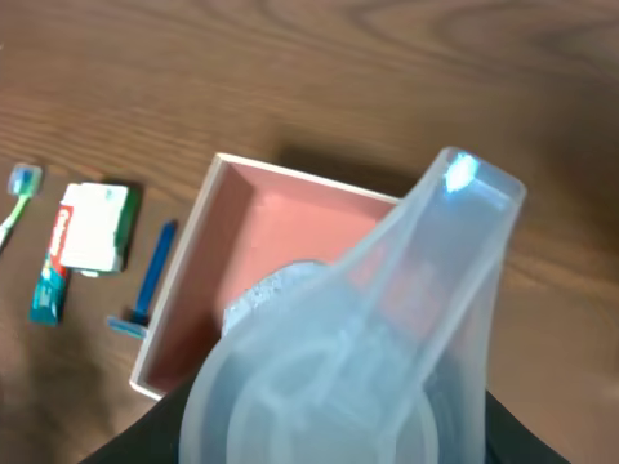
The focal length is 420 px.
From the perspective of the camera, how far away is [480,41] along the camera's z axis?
1.359 ft

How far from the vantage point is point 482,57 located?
16.15 inches

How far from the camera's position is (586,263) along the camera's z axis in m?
0.350

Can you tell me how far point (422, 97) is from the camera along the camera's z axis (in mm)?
414

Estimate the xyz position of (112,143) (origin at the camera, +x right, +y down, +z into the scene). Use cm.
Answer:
(-21.7, -9.8, 47.3)

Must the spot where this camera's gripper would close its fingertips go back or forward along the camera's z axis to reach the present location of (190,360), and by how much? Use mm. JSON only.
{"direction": "forward", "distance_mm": 281}

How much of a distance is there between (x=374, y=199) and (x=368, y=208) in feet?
0.121

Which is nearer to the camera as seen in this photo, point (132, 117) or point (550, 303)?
point (550, 303)

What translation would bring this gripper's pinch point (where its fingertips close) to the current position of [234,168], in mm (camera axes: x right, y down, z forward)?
(-67, -88, 259)

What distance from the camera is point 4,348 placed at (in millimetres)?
443

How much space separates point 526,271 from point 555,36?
0.239 m

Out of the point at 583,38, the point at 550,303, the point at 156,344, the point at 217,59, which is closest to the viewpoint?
the point at 156,344

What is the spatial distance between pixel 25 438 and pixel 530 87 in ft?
1.966

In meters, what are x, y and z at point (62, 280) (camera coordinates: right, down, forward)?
(-0.249, 0.049, 0.434)

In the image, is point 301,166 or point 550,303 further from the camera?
point 301,166

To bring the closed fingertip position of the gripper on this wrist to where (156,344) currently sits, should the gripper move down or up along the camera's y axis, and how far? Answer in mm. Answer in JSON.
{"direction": "down", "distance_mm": 51}

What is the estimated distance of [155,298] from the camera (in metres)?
0.419

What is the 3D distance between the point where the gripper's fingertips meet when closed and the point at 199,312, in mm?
305

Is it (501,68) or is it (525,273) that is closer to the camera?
(525,273)

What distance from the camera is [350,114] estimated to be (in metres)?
0.425

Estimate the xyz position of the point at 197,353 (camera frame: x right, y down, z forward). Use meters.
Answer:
(-0.101, 0.111, 0.387)

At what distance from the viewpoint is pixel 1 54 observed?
534 millimetres

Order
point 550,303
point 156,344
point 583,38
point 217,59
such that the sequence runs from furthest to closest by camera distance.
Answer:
point 217,59 → point 583,38 → point 550,303 → point 156,344

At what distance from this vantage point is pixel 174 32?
490 mm

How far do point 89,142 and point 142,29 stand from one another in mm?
150

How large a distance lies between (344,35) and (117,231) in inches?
12.20

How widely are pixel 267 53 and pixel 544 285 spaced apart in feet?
1.197
